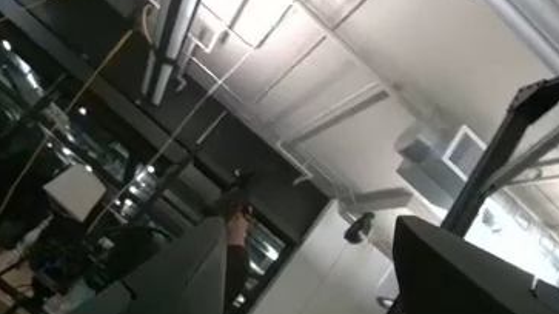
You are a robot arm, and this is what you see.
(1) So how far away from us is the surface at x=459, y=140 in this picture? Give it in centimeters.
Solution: 259.6 cm.
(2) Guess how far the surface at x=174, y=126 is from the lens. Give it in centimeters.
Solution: 428.2 cm.
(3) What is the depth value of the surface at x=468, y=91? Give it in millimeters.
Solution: 2454 mm.
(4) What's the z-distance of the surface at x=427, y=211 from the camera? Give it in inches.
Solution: 129.2 in.
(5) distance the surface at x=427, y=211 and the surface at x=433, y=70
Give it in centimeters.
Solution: 112.2 cm.
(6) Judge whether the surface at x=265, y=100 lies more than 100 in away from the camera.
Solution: Yes.
